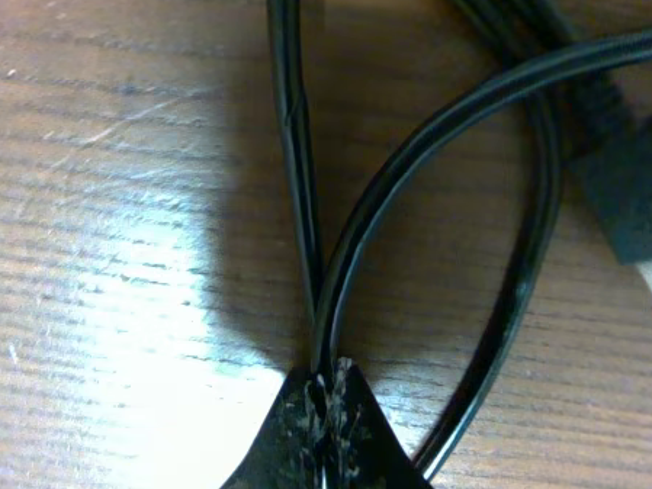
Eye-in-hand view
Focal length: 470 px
> How far is the point at [410, 285] from me, looking through this camera? (in inches) Just the number.
3.5
> Kindly provide the distance between the point at [623, 64] and the point at [89, 205]. (in inches) Just the number.
3.6
> Camera-to-point at [623, 64] range? (in inches) Just the number.
2.8
> How much distance lies between the point at [410, 285] and the point at [323, 433], point to point? (in inches) Just the number.
1.2
